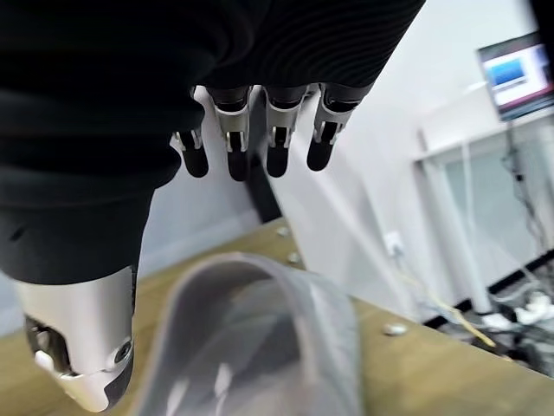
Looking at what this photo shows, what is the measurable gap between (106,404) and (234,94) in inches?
4.81

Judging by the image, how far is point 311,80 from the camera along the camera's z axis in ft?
0.27

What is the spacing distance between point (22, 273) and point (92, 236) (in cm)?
1.7

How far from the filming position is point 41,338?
0.07 metres

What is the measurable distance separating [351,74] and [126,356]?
0.11 meters

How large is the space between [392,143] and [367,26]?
0.98 metres

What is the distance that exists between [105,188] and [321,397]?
7.55 inches

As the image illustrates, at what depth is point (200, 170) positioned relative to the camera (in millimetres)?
168

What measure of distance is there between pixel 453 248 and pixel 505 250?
268 mm

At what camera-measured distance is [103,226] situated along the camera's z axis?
0.212 feet

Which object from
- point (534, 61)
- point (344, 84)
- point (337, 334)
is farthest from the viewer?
point (534, 61)

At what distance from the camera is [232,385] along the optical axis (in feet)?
0.78

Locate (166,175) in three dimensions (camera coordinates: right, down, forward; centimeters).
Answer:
(-2.3, -1.1, 6.5)

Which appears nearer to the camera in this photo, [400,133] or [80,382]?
[80,382]

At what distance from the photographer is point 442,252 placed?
997 millimetres

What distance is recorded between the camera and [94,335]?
7.5 cm

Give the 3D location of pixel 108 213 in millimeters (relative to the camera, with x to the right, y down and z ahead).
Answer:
(-36, -2, 64)

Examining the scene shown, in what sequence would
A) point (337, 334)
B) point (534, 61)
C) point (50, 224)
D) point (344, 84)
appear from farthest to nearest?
point (534, 61)
point (337, 334)
point (344, 84)
point (50, 224)

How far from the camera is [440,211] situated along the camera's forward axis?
0.98 metres

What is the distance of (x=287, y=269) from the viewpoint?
0.22 metres

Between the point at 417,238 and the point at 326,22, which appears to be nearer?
the point at 326,22

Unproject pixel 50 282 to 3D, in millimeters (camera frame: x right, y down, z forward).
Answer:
(-51, 15, 65)

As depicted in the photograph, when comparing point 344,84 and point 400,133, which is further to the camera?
point 400,133
